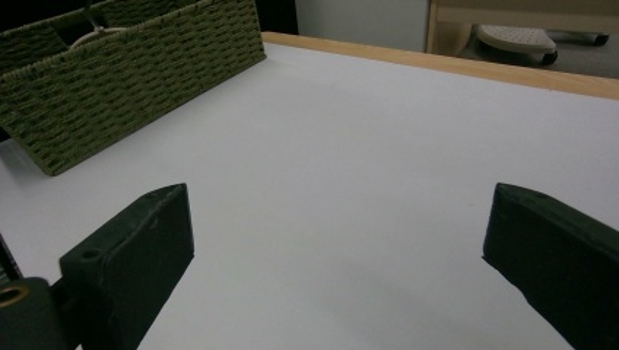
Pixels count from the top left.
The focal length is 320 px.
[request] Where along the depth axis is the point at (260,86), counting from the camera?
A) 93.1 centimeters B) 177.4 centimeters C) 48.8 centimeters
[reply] C
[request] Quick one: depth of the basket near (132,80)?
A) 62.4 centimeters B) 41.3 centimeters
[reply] B
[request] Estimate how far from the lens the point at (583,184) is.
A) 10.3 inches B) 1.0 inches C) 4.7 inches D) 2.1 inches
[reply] A
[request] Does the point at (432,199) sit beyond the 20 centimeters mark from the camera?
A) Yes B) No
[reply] A
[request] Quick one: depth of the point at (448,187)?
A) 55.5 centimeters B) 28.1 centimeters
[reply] B
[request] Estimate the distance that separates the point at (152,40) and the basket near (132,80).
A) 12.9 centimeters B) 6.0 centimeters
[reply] B
